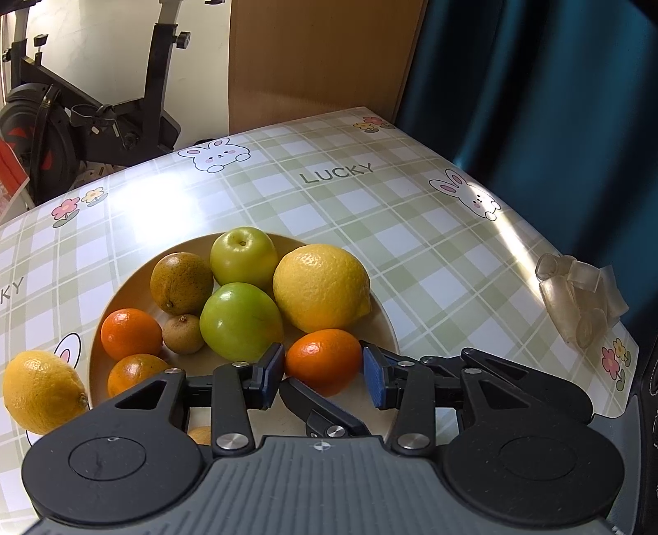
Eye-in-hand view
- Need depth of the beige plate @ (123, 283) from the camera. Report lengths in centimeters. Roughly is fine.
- 17cm
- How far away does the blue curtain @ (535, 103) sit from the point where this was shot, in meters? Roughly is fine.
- 0.29m
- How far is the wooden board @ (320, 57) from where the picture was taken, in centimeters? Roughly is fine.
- 41cm
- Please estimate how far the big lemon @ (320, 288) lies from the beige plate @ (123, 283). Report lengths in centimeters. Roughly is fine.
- 13cm
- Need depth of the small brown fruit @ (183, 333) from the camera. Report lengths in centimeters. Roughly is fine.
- 16cm
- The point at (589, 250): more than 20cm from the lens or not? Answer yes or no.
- yes
